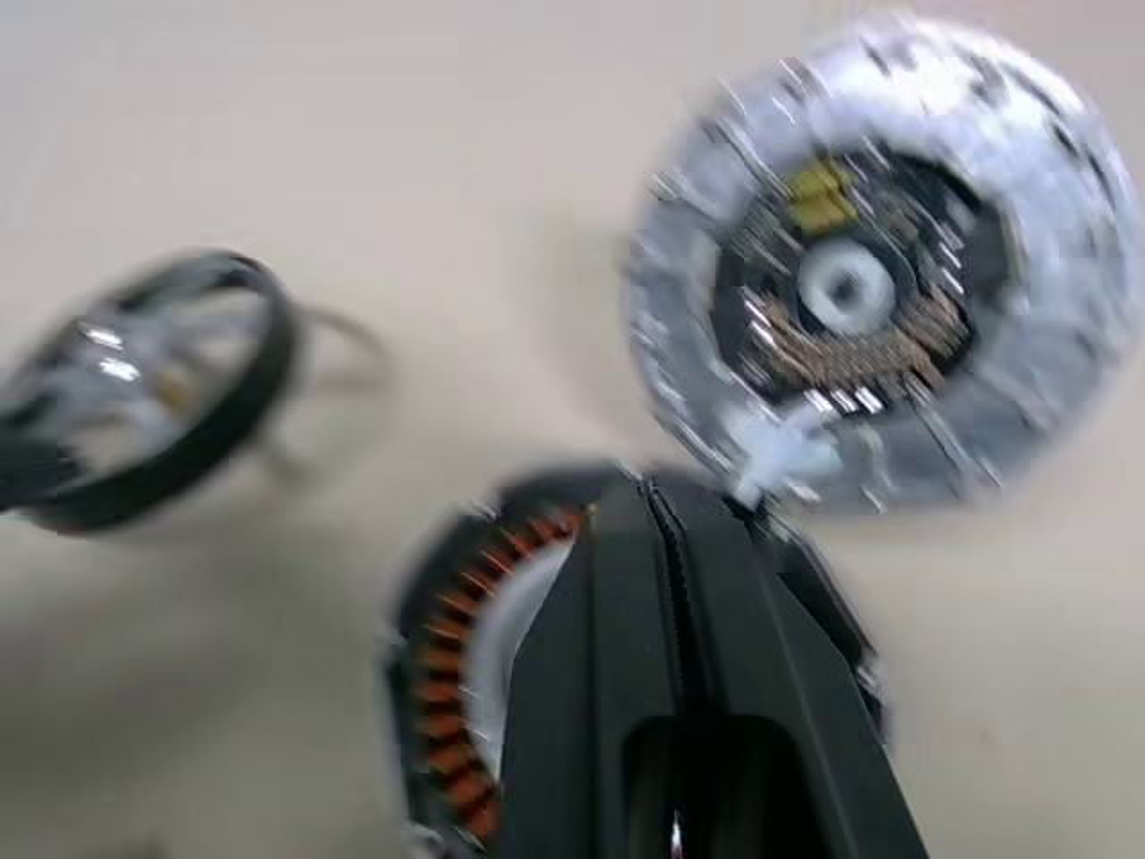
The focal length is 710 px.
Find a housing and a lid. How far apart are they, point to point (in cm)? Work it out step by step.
Housing: pixel (467, 673), depth ~ 13.2 cm
Lid: pixel (879, 269), depth ~ 13.6 cm
Gap across the image ~ 11.0 cm
Depth gap = 13.6 - 13.2 = 0.4 cm
Total distance = sqrt(gap across the image**2 + depth gap**2) = sqrt(11.0**2 + 0.4**2) = 11.0 cm
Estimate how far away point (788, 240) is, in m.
0.14
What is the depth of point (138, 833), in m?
0.13
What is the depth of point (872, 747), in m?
0.06
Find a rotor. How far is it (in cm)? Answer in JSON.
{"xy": [145, 387], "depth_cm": 16.5}
